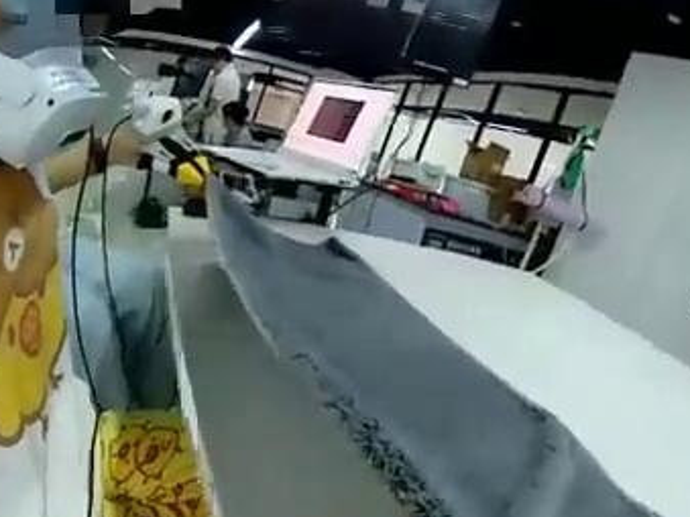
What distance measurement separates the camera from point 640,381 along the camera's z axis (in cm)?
61.3

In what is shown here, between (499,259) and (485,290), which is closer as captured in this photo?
(485,290)

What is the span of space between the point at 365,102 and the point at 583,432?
2.869 ft

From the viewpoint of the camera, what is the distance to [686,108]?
7.075 feet

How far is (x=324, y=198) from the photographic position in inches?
46.13

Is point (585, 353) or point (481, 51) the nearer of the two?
point (585, 353)

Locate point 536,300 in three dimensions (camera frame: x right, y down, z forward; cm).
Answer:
(47.8, 9.7, 100.0)

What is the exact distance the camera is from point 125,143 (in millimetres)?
661

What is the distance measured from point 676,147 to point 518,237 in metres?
1.337

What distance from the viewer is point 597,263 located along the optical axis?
2.624 meters

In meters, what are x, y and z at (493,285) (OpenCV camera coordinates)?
(0.359, 0.063, 0.997)

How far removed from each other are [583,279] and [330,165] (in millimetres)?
2410

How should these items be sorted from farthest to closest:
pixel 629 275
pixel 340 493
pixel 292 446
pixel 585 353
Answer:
pixel 629 275, pixel 585 353, pixel 292 446, pixel 340 493

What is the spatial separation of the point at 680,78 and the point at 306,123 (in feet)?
9.066

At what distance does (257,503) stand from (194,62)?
364.4 centimetres

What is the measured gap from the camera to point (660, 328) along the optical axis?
220.9 centimetres

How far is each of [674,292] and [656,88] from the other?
4.986ft

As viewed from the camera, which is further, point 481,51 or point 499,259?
point 499,259

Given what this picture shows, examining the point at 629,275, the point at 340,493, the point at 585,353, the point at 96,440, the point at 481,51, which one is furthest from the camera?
the point at 629,275

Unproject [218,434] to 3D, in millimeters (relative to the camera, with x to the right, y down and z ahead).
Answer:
(-92, 113, 268)

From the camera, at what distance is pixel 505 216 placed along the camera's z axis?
3.035 meters

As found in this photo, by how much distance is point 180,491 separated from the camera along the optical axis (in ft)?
1.465

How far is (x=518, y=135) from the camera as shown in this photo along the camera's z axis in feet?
13.665
